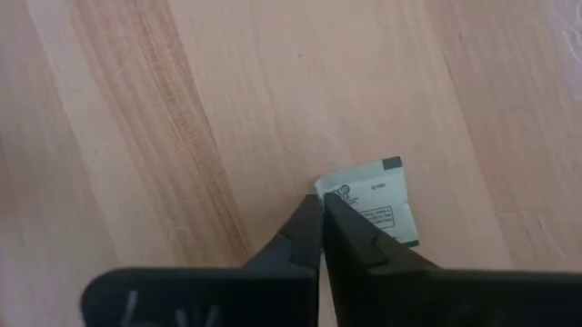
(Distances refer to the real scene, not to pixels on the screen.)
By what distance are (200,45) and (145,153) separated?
0.132 feet

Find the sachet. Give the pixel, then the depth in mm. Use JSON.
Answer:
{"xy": [329, 189], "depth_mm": 103}

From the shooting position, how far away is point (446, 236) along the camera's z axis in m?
0.11

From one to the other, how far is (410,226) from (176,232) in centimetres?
8.1

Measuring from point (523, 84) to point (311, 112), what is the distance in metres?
0.08

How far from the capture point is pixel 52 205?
0.09 meters

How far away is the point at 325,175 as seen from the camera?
0.10m

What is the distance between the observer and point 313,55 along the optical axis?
0.10 metres

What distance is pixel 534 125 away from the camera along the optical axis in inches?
4.32

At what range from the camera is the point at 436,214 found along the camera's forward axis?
0.11 meters

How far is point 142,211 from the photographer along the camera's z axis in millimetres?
97

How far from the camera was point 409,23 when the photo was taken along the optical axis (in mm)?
104

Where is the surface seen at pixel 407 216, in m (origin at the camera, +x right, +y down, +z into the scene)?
(0.042, 0.019, 0.105)

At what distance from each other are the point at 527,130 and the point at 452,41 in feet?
0.14

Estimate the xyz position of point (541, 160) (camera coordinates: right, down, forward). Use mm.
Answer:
(95, -1, 110)
